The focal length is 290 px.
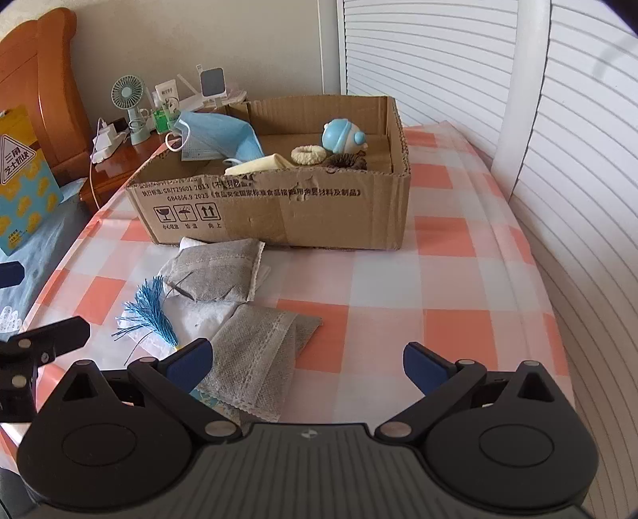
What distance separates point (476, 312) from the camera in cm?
20.4

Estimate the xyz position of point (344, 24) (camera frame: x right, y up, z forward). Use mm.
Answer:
(112, 801, 704)

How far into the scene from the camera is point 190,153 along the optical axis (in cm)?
31.5

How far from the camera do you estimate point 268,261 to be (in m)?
0.26

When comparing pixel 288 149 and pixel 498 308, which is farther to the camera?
pixel 288 149

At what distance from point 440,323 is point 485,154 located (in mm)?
367

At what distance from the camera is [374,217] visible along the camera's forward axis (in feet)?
0.74

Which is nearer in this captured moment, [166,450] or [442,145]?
[166,450]

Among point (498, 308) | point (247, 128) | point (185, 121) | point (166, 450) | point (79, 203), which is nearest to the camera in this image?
point (166, 450)

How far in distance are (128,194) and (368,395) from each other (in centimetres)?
26.8

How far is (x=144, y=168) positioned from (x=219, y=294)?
0.17m

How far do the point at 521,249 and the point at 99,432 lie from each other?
1.082ft

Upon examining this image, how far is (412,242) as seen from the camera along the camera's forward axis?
26.1 centimetres

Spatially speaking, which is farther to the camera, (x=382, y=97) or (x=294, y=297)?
(x=382, y=97)

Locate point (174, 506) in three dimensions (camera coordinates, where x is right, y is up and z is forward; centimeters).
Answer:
(-2.1, -3.6, 3.2)

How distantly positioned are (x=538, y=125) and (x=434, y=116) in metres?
0.30

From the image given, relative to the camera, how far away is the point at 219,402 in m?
0.16

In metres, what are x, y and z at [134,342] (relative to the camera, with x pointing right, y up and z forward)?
(-0.146, -0.057, 0.213)

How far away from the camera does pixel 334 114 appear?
1.286ft

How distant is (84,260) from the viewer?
29.5 cm

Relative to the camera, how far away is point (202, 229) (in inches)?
10.41

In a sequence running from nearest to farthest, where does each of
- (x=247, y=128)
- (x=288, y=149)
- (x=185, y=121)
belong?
(x=185, y=121) → (x=247, y=128) → (x=288, y=149)

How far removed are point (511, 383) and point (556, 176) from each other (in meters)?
0.33
